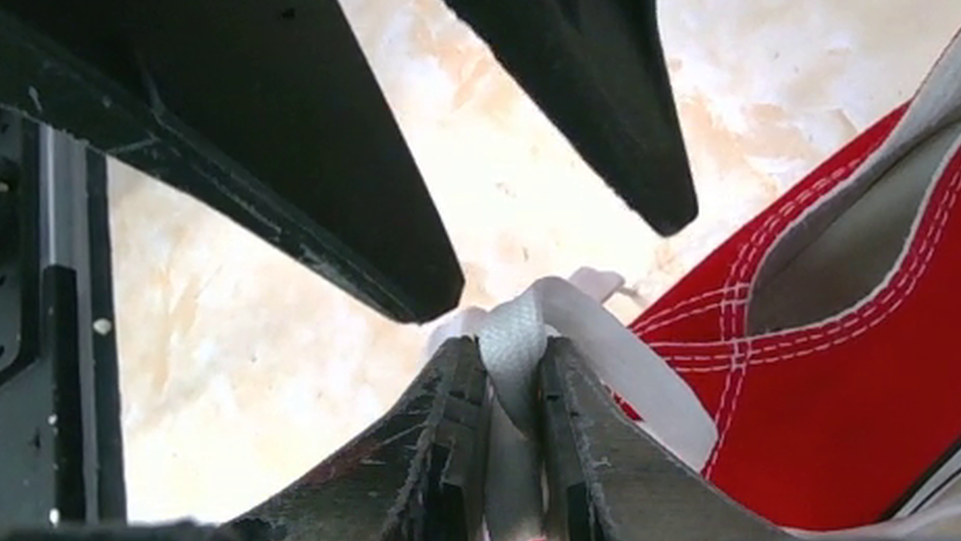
[request] In the camera image, which one lacks the other on its right side: the shoe or the white shoelace? Return JSON.
[reply] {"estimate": "the shoe"}
[request] If this photo were flipped left-to-right, would the shoe be to the left or right of the white shoelace? Return JSON.
[reply] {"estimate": "left"}
